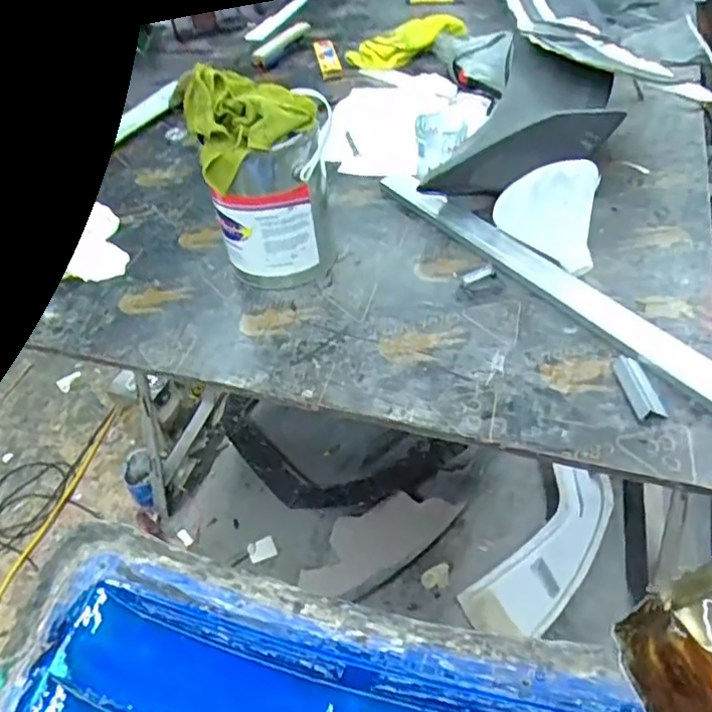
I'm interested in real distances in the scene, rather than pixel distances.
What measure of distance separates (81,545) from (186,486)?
1049 mm

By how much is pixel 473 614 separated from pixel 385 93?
121.4cm

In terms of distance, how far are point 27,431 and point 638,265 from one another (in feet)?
5.947

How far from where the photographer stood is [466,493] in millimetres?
1612

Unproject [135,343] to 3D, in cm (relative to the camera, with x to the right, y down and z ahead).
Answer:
(-30.4, -1.7, 85.8)

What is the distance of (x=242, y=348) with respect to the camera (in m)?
0.821

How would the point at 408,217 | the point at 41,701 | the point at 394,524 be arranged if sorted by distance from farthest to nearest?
1. the point at 394,524
2. the point at 408,217
3. the point at 41,701

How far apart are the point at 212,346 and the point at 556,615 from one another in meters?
1.020

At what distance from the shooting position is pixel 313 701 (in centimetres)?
58.5

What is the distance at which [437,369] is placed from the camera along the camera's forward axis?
75.9cm

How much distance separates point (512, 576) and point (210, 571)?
0.945 m

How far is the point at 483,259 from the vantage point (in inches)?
35.63

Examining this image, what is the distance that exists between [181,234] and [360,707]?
76.8cm

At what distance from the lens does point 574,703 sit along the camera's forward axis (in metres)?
0.529

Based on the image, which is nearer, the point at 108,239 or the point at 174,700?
the point at 174,700

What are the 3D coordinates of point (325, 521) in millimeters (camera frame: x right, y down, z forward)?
(-77, 417, 1571)

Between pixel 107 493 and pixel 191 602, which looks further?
pixel 107 493

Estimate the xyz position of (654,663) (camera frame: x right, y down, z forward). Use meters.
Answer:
(0.218, 0.224, 0.454)

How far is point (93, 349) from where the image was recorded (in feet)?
2.816

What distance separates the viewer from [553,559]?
1437 mm

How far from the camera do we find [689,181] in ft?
3.296

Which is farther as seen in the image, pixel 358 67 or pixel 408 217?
pixel 358 67

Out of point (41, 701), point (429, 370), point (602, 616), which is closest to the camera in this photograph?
point (41, 701)
